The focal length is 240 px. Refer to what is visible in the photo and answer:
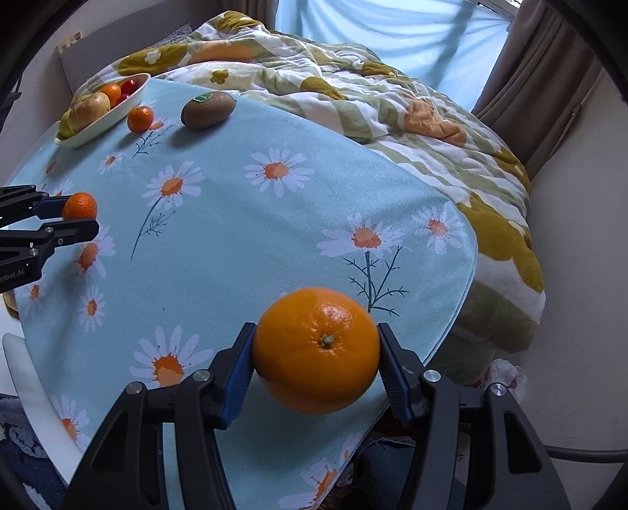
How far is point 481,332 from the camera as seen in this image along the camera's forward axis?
1.019 feet

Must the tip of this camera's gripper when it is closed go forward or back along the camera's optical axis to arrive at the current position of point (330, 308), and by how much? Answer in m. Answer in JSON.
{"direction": "back", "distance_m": 0.034}

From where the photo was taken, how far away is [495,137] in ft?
2.256

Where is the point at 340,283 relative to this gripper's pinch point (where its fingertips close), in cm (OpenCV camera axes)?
(1.7, -2.6, 3.6)

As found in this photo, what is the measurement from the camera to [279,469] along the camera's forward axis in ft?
0.350

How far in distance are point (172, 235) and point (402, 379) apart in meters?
0.180

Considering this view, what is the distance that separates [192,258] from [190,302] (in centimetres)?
3.3

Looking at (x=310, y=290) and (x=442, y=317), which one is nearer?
(x=310, y=290)

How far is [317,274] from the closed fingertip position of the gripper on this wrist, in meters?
0.049

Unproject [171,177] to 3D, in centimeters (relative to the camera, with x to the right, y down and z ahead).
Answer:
(-13.4, -8.6, 18.7)

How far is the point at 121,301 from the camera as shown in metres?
0.137

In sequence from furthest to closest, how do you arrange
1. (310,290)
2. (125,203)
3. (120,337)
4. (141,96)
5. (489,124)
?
(489,124) → (141,96) → (125,203) → (120,337) → (310,290)

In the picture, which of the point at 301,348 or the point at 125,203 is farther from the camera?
the point at 125,203

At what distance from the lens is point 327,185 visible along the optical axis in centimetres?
20.0

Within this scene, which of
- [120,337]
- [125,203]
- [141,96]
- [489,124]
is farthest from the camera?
[489,124]

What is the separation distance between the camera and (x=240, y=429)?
11.5cm

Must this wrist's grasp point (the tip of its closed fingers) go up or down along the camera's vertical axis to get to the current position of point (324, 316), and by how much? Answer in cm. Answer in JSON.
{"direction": "up", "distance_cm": 1.8}

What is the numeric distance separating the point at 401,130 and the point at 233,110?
53.8 centimetres

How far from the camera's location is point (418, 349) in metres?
0.122

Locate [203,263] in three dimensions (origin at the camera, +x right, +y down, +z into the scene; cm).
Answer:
(-7.9, -0.3, 15.8)

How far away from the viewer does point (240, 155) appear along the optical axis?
0.205 m

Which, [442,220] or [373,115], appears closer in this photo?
[442,220]

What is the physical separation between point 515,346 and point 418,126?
2.020 ft

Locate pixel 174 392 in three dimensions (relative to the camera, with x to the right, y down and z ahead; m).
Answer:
(-0.050, 0.044, 0.067)

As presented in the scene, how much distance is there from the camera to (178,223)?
16.9 cm

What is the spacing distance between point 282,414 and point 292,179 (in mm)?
180

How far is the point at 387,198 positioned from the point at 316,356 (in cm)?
16.6
